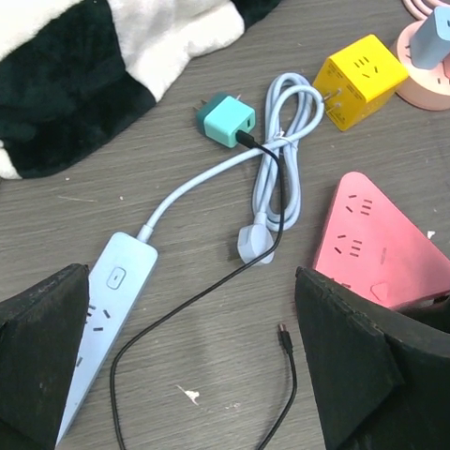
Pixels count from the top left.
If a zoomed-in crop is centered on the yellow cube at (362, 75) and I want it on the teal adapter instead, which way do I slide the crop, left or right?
left
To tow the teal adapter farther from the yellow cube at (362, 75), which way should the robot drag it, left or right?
left
